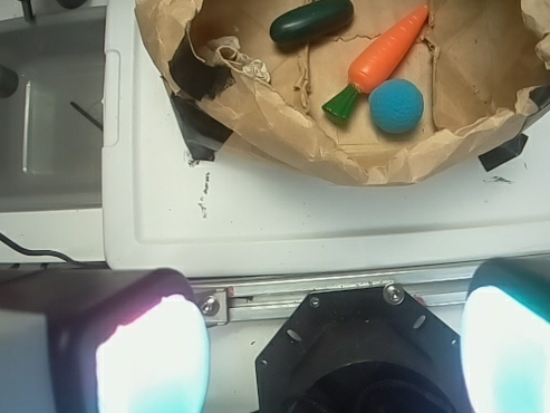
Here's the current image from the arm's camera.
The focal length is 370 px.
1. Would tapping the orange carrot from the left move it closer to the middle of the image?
no
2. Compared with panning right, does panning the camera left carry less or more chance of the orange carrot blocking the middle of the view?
less
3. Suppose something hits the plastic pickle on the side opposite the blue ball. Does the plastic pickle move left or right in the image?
right
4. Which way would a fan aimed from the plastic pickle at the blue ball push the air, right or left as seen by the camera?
right
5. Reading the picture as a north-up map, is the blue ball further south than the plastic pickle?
yes
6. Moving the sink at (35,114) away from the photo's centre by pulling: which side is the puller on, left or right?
left
